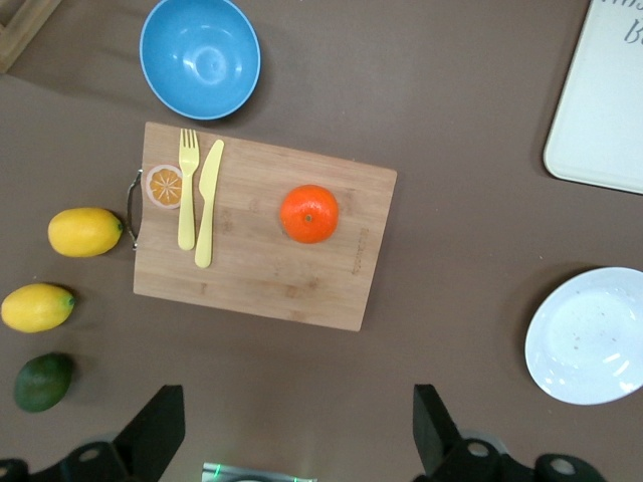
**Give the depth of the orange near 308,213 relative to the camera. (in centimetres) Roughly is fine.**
The camera is 47cm from the orange near 308,213.

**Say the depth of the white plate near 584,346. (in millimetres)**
Its depth is about 600mm.

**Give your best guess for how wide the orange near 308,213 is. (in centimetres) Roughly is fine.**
I'd put it at 7cm.

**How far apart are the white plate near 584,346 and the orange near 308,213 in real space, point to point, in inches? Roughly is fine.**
approx 19in

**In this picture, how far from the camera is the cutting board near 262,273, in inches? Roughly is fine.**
Close to 22in.

